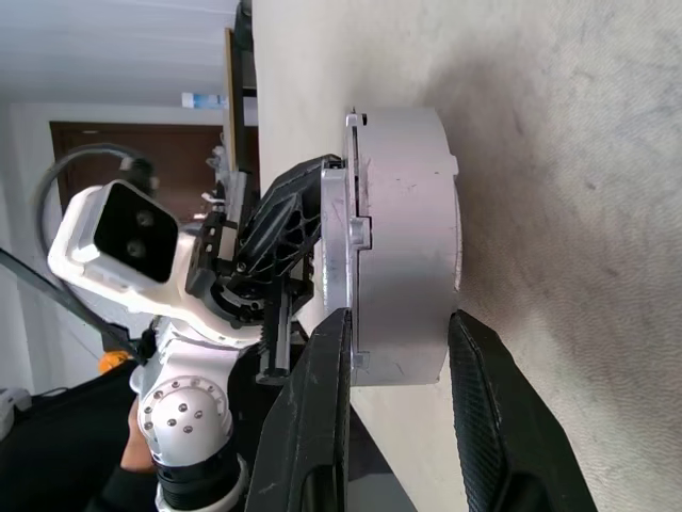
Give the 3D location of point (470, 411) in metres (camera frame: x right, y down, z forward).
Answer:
(0.025, 0.030, 0.078)

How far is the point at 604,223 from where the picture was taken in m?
0.094

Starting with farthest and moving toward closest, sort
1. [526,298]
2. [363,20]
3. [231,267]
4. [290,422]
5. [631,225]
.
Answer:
1. [363,20]
2. [231,267]
3. [526,298]
4. [631,225]
5. [290,422]

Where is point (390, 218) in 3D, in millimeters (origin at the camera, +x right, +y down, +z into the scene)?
(11, -7, 90)

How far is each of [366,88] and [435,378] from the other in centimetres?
16.4

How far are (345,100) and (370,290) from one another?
0.617ft

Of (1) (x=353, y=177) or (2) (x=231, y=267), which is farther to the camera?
(2) (x=231, y=267)

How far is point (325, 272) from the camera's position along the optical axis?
106 mm

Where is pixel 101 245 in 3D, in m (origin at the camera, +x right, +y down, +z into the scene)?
(-0.091, -0.002, 0.162)

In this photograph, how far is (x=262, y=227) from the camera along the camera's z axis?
159mm

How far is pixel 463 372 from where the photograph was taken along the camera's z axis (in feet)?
0.279

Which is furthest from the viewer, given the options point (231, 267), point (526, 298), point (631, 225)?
point (231, 267)

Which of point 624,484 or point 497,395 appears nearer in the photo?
point 497,395

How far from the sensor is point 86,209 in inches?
6.78

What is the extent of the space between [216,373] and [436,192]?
0.210 m

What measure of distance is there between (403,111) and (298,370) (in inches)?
2.97

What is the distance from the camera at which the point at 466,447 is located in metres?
0.079

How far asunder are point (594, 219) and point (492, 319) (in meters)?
0.044

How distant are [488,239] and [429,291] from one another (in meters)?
0.044

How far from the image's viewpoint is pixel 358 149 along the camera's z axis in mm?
98

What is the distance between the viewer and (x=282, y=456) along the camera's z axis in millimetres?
62

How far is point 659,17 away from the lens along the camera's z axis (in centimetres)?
8.1

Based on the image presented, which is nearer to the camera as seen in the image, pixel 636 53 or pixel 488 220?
pixel 636 53
